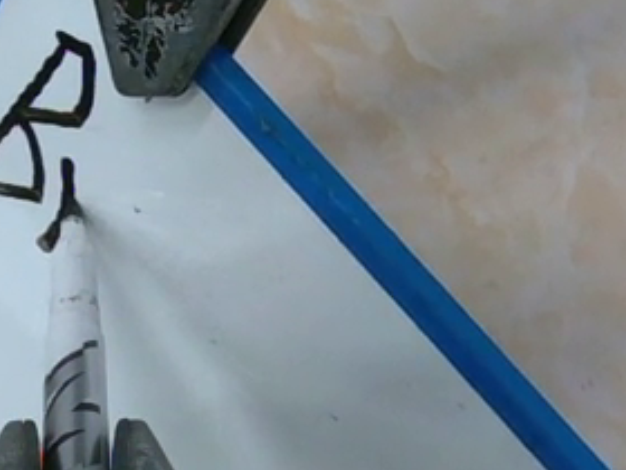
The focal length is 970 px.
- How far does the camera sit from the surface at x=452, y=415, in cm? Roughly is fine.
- Roughly 16 centimetres.
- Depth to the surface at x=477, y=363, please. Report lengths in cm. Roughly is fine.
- Around 15 centimetres.
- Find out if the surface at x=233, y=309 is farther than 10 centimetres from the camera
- yep
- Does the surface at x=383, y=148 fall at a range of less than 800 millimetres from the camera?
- yep
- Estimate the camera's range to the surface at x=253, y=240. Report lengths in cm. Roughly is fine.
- 16 centimetres.
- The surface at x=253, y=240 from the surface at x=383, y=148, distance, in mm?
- I get 186 millimetres.
